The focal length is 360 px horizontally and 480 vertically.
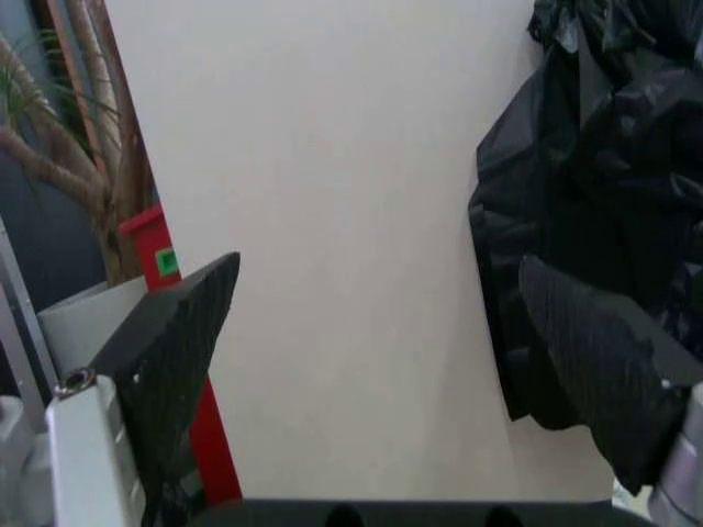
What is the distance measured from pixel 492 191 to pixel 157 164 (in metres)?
0.490

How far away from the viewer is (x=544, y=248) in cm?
45.3

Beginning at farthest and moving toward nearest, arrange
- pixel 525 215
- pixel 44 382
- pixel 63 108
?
1. pixel 63 108
2. pixel 44 382
3. pixel 525 215

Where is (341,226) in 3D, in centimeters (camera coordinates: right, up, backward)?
(-1.4, 4.5, -52.9)

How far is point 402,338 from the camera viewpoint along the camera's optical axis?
0.548 meters

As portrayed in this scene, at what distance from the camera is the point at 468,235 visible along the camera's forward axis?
20.31 inches

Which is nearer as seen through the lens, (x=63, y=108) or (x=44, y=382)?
(x=44, y=382)

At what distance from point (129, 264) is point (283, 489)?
61.6 cm

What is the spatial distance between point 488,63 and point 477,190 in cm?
12.8

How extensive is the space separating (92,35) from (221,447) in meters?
0.981

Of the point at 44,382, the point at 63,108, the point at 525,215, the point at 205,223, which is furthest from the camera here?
the point at 63,108

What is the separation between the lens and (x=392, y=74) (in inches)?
19.28

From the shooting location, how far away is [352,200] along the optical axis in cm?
52.2

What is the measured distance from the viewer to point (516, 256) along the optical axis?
468mm

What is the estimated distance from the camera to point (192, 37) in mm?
503

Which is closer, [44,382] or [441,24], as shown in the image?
[441,24]

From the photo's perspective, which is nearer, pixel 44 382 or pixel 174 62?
pixel 174 62

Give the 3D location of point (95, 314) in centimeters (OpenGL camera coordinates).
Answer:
(-55.7, -7.7, -76.5)

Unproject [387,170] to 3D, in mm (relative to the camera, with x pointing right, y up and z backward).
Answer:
(53, 104, -511)

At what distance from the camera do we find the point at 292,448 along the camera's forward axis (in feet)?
1.950

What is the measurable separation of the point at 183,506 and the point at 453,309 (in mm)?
572

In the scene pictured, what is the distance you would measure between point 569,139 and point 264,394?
51.7cm

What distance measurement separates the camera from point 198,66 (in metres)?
0.509
